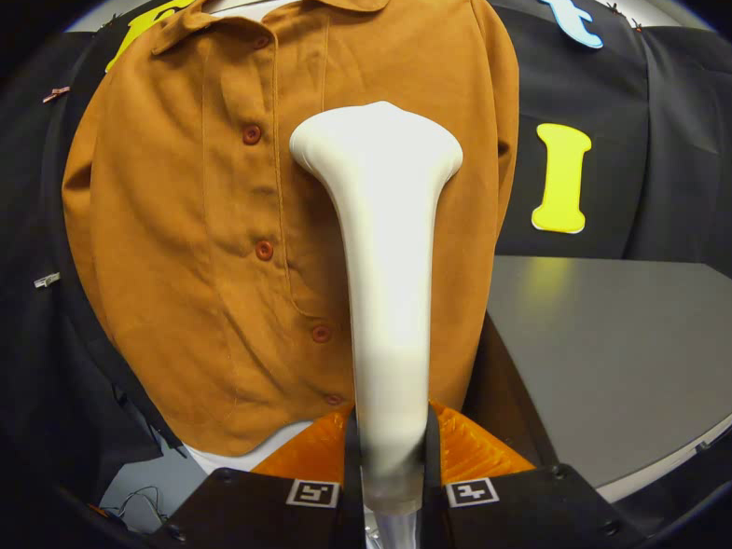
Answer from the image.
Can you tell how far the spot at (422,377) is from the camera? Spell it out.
five inches
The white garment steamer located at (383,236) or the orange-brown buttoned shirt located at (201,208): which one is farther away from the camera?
the orange-brown buttoned shirt
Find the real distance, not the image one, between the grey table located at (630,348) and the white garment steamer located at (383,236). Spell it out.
eight inches
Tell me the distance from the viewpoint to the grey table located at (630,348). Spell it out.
six inches
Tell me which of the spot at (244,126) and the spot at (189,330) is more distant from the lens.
the spot at (189,330)
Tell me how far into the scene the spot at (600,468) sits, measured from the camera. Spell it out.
three inches
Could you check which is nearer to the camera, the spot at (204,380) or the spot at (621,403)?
the spot at (621,403)
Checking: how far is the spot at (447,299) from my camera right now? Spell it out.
nine inches
